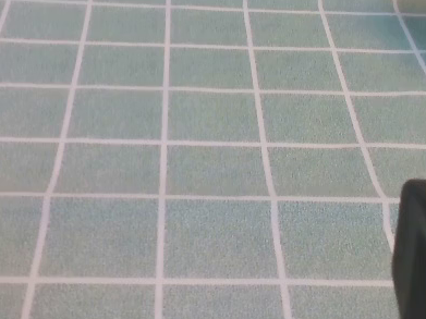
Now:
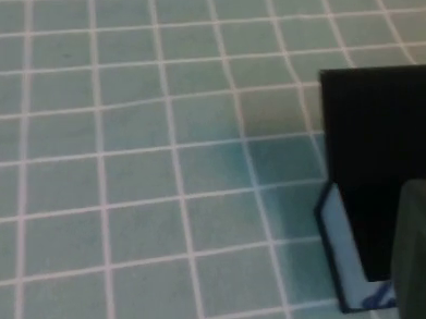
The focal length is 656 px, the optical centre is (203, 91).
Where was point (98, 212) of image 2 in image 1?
[245, 51]
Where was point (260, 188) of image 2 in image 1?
[421, 52]
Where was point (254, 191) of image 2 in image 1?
[414, 53]
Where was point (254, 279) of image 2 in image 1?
[419, 118]
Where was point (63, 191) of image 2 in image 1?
[209, 31]
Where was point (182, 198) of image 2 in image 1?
[334, 50]
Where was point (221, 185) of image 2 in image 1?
[376, 44]
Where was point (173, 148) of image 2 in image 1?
[322, 13]
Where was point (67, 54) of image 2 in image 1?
out of view
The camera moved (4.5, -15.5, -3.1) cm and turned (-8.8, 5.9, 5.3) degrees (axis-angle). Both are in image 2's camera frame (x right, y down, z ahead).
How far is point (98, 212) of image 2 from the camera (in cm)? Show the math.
Match in image 1: (245, 51)
Lens distortion: small
Without the rotation = (245, 51) rotated by (8.8, -5.9, -5.3) degrees = (169, -52)
Disparity in y = -52 − 212 = -264 px
Pixels from centre = -52 − 91 = -143 px
Depth = (focal length × move down − pixels from centre × move ahead) / disparity = (656 × (-15.5) − (-143) × (-3.1)) / (-264) = (-10168 − 443.3) / (-264) = -10611.3 / (-264) = 40.2 cm
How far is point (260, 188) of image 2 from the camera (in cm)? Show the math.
Match in image 1: (421, 52)
Lens distortion: small
Without the rotation = (421, 52) rotated by (8.8, -5.9, -5.3) degrees = (343, -65)
Disparity in y = -65 − 188 = -253 px
Pixels from centre = -65 − 91 = -156 px
Depth = (focal length × move down − pixels from centre × move ahead) / disparity = (656 × (-15.5) − (-156) × (-3.1)) / (-253) = (-10168 − 483.6) / (-253) = -10651.6 / (-253) = 42.1 cm
